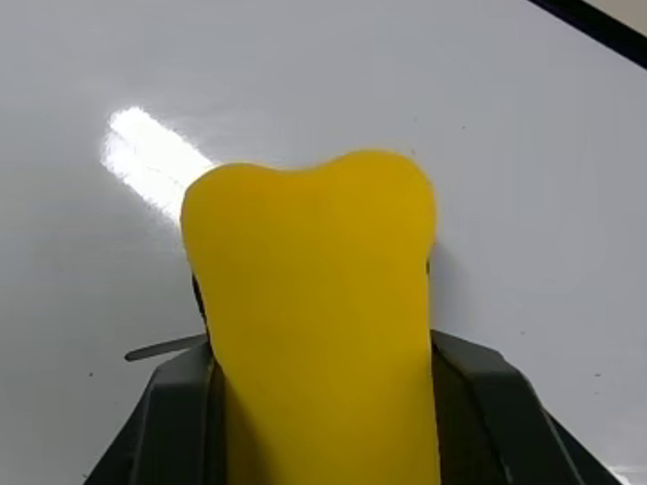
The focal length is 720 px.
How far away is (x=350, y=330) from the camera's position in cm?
9.1

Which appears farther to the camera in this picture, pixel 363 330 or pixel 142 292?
pixel 142 292

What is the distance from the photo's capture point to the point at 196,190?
98 mm

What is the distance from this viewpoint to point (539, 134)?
0.417 ft

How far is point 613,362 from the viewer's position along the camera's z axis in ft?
0.380

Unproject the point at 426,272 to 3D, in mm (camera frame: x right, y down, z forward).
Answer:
(13, 4, 95)

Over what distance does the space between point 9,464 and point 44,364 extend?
0.018 metres

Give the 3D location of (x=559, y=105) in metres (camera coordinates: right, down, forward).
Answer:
(0.040, -0.023, 0.128)

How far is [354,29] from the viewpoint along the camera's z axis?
13.5cm

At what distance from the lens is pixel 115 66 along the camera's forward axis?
0.136 meters

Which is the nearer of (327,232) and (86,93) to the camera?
(327,232)

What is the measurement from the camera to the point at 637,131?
0.127 meters

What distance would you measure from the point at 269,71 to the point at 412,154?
0.101 feet

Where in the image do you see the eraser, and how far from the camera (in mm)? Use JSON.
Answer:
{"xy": [318, 408], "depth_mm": 87}

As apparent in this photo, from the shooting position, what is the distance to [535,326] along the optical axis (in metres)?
0.118

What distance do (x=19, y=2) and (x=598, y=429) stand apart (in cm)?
13.3

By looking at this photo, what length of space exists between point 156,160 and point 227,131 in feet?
0.046

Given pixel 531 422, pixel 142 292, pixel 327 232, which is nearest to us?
pixel 531 422
